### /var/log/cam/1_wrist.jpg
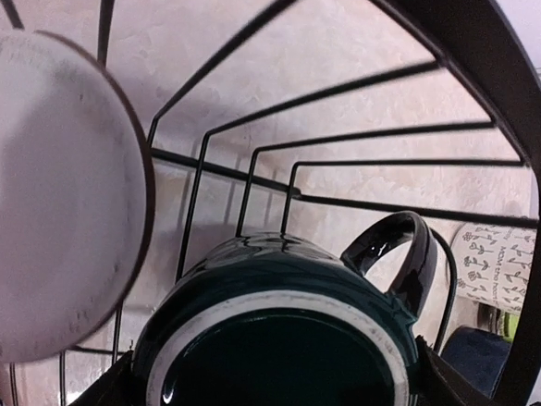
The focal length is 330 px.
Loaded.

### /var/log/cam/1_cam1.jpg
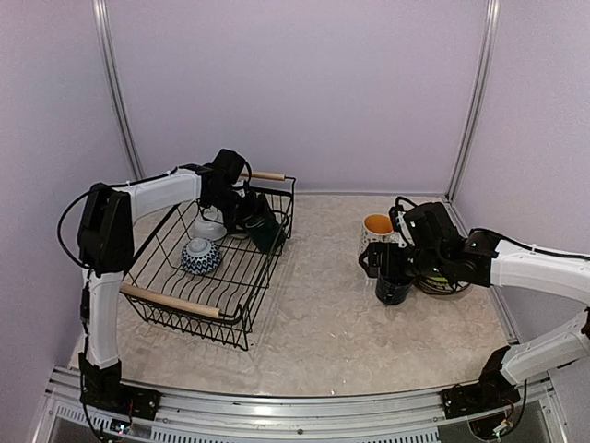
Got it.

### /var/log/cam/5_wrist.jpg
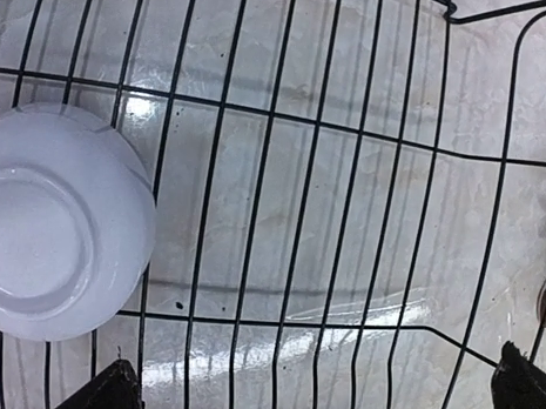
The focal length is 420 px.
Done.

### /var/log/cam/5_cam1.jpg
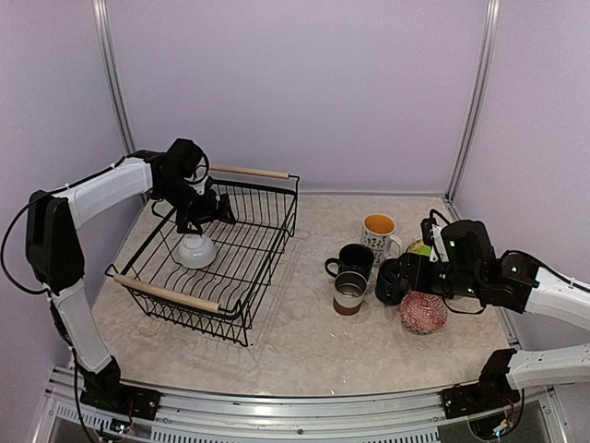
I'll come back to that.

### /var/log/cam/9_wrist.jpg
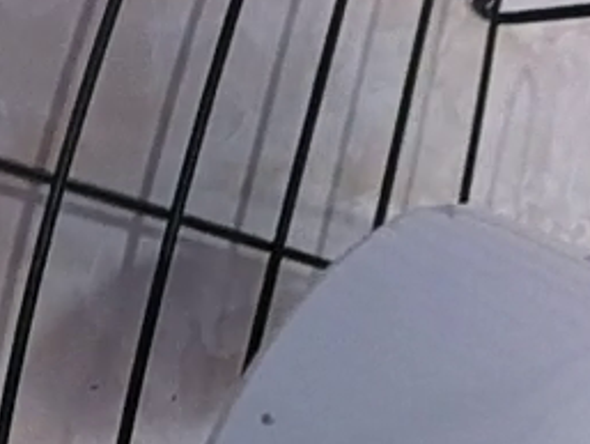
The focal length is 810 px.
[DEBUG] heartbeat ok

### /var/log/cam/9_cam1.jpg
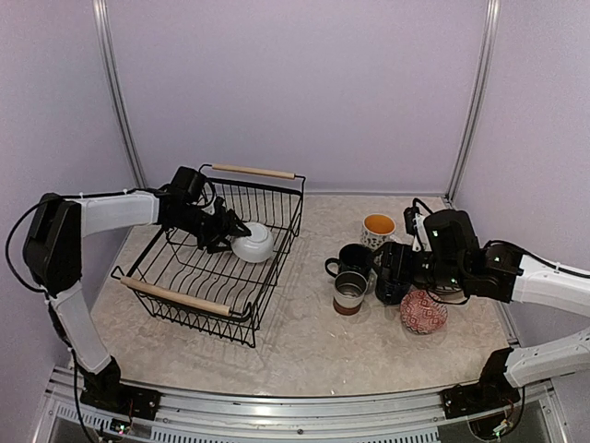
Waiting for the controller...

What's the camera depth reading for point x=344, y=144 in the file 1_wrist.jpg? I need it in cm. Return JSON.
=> {"result_cm": 22.6}
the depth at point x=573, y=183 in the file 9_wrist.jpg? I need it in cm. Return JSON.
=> {"result_cm": 28.2}
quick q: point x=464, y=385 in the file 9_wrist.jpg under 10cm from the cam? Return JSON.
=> {"result": true}
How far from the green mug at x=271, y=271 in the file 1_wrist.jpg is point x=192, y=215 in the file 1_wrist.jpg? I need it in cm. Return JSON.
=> {"result_cm": 10.8}
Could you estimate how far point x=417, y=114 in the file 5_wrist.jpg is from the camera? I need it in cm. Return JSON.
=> {"result_cm": 26.1}
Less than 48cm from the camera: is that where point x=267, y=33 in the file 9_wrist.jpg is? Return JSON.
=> {"result": true}
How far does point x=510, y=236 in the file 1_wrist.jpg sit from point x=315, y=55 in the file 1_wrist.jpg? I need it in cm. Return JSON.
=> {"result_cm": 25.3}
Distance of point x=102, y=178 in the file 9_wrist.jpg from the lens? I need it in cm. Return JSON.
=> {"result_cm": 18.0}
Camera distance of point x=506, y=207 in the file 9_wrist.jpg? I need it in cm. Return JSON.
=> {"result_cm": 26.1}
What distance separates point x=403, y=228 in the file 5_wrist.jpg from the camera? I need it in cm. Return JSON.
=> {"result_cm": 27.1}
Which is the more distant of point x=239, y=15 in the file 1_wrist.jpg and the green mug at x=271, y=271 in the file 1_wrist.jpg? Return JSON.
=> {"result": "point x=239, y=15 in the file 1_wrist.jpg"}
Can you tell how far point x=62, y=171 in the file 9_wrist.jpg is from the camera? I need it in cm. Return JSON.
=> {"result_cm": 17.5}
